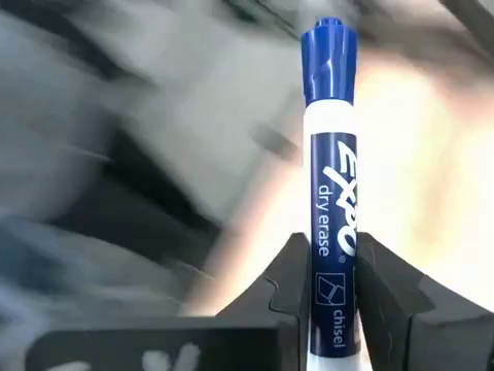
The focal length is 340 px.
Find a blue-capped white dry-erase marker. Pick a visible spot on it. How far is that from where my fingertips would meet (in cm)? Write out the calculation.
Where the fingertips would meet: pixel (330, 244), depth ≈ 10.9 cm
Blue-capped white dry-erase marker: pixel (330, 39), depth ≈ 9.9 cm
Forward = object depth - fingertip depth = 9.9 - 10.9 = -1.0 cm
Right of the fingertips ≈ -0.1 cm
Down from the fingertips ≈ -6.2 cm
Total distance = √(forward² + right² + down²) = √((-1.0)² + (-0.1)² + (-6.2)²) = 6.3 cm
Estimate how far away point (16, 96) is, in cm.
66.8
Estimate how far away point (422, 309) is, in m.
0.060
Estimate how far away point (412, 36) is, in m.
0.508
